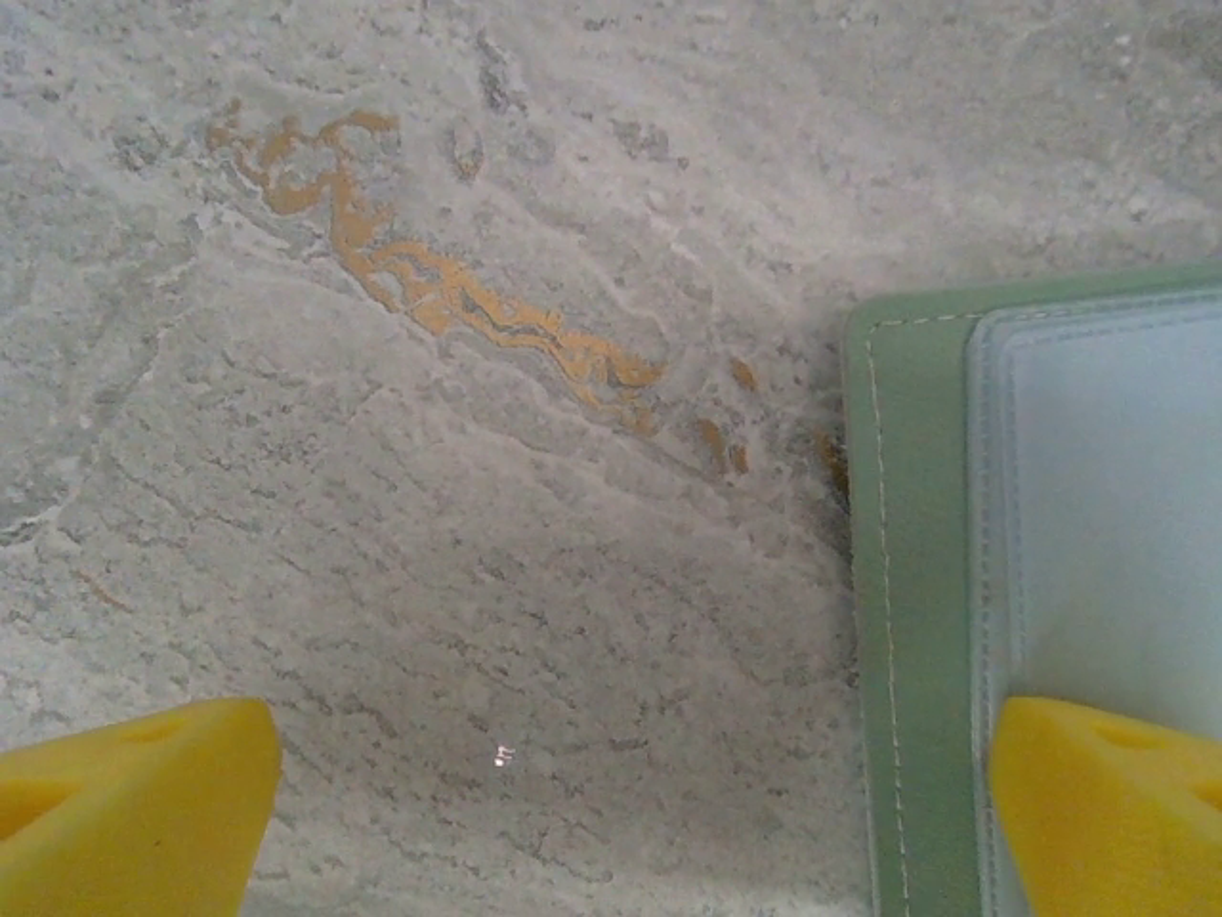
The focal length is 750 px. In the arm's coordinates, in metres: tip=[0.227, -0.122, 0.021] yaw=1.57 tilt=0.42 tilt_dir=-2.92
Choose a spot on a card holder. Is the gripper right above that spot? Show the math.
Card holder: pixel (1096, 400)
Spot straight below the gripper: (637, 713)
Offset right in the picture: about 0.053 m
Offset up in the picture: about 0.042 m
Picture right, in the arm's axes = (cos(yaw), sin(yaw)) = (cos(1.57), sin(1.57)) = (0.001, 1.000)
Picture up, in the arm's axes = (-sin(yaw), cos(yaw)) = (-1.000, 0.001)
Move = offset right * picture right + offset up * picture up = 0.053 * (0.001, 1.000) + 0.042 * (-1.000, 0.001) = (-0.042, 0.053) m
Goal = tip + move = (0.227, -0.122) + (-0.042, 0.053) = (0.185, -0.069) m
Length of the move = sqrt((-0.042)^2 + 0.053^2) = 0.068 m
Lined up (within 0.02 m)? 0.068 >= 0.02, so no
